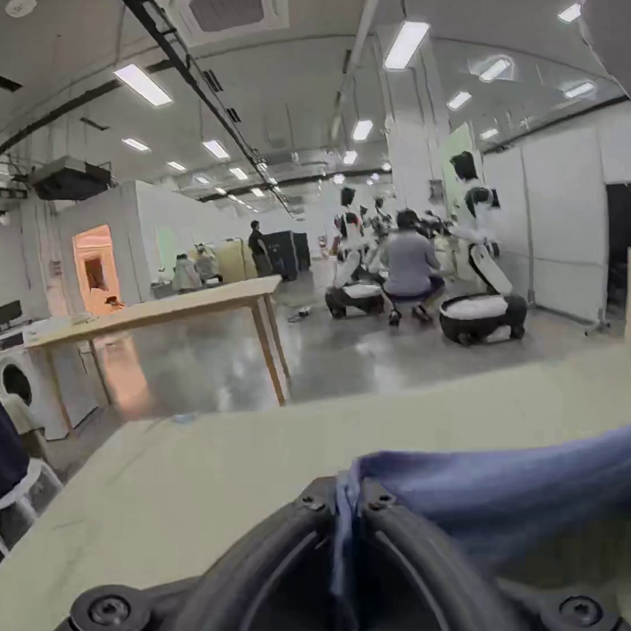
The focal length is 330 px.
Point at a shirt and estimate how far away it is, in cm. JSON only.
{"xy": [409, 256], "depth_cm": 292.5}
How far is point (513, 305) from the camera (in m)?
2.323
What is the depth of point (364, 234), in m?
3.518
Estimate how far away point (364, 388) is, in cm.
212.0
